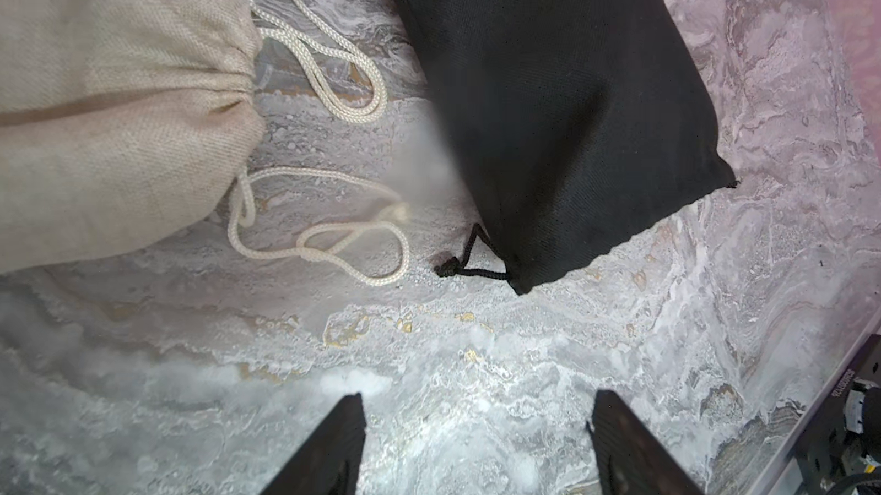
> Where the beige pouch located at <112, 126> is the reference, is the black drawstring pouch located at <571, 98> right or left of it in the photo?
Right.
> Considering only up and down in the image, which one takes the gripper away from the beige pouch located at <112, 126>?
Down.
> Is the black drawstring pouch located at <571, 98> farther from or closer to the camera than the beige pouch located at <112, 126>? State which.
Farther.
